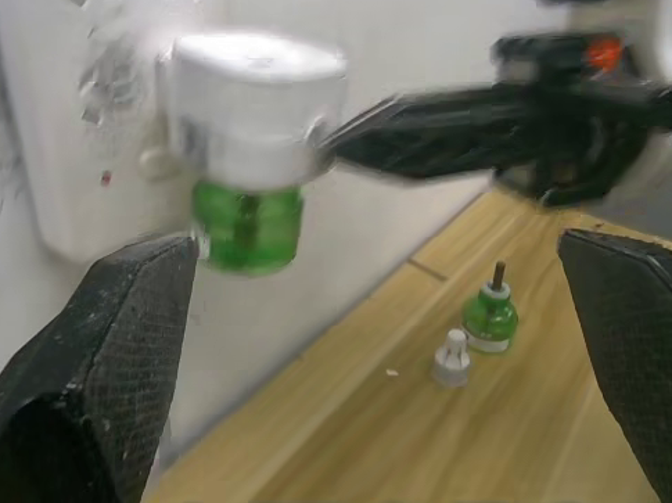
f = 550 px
<question>Does the white cap at (452, 359) have a width smaller than 0.04 m? Answer yes or no.</question>
<answer>Yes.</answer>
<question>The green bottle at (489, 312) needs to end up where the white cap at (452, 359) is; how far left/right, up/down and forward/back should it go by the camera's axes? Answer in m.</question>
<answer>left by 0.034, down by 0.029, back by 0.025</answer>
